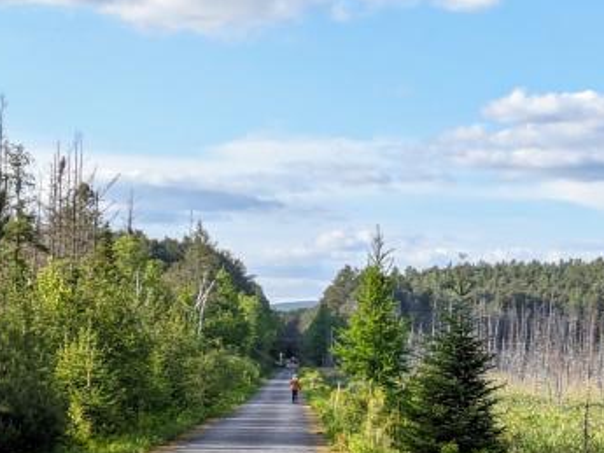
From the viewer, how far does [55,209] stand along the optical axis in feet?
192

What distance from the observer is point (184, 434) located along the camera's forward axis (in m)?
35.4

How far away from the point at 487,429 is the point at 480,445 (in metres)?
0.51

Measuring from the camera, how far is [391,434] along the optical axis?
2846 centimetres

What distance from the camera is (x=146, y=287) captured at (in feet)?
192

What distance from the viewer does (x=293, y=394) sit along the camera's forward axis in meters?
63.3

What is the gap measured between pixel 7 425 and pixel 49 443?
1.23 metres

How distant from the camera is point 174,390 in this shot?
41191 millimetres

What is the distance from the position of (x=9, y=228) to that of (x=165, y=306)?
102 feet

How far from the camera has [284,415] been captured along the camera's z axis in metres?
48.0

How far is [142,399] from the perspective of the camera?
1322 inches

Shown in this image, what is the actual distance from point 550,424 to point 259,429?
12.6m

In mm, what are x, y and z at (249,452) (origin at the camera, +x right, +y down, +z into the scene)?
(-1318, 5847, 28685)

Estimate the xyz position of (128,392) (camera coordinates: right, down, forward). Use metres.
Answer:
(-4.85, 4.73, 31.83)

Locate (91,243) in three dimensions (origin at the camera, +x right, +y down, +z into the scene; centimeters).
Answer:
(-1075, 94, 5848)

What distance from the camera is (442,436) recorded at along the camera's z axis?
24.2 metres
